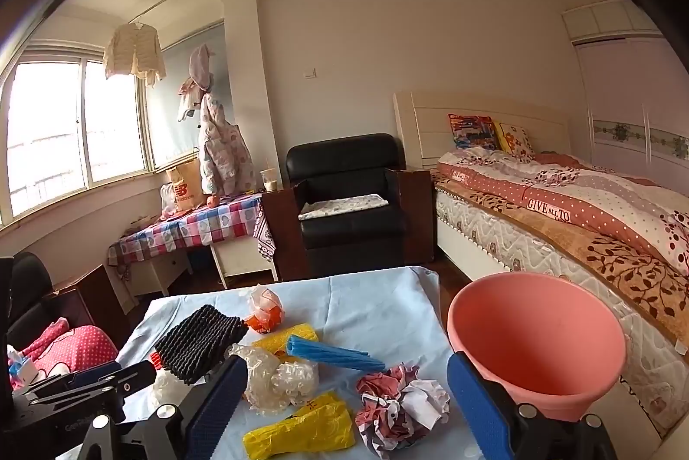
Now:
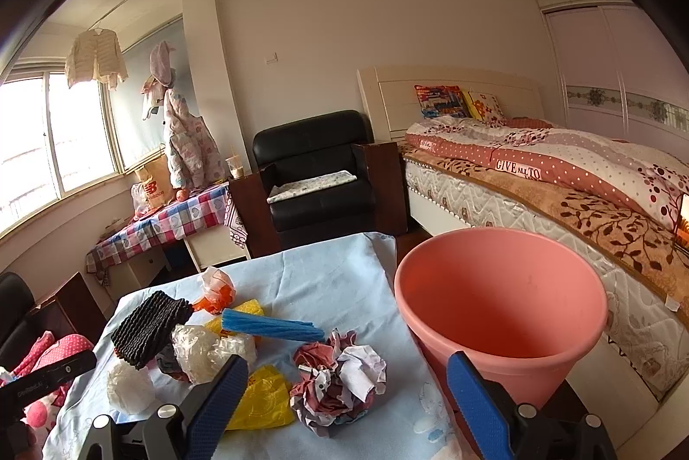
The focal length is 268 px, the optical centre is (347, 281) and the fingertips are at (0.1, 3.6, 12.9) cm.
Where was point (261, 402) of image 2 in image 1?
[325, 426]
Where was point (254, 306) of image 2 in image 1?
[309, 331]
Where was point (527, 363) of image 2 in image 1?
[555, 400]
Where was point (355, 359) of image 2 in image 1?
[421, 392]
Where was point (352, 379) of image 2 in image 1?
[418, 410]
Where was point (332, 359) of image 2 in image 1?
[396, 390]
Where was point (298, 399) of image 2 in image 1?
[367, 426]
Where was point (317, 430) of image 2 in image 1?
[383, 454]
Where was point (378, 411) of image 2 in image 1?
[434, 437]
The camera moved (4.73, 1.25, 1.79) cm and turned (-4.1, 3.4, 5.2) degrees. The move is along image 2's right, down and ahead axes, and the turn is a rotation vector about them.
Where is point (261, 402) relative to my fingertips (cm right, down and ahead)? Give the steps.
In image 1: (325, 426)
Lens distortion: too large to triangulate
Estimated depth ≈ 18.5 cm
Right of the camera ≈ -6.6 cm
Down from the camera ≈ 9.3 cm
Offset = (right, down, depth) - fingertips = (-6.6, 9.3, 18.5) - (0.1, 3.6, 12.9) = (-6.7, 5.7, 5.6) cm
Between the fingers? no
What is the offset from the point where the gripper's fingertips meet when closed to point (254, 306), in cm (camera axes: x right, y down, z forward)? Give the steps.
In image 1: (309, 331)
Lens distortion: too large to triangulate
Estimated depth ≈ 29.8 cm
Right of the camera ≈ -10.9 cm
Down from the camera ≈ 2.9 cm
Offset = (right, down, depth) - fingertips = (-10.9, 2.9, 29.8) - (0.1, 3.6, 12.9) = (-11.0, -0.7, 16.9) cm
Between the fingers? no
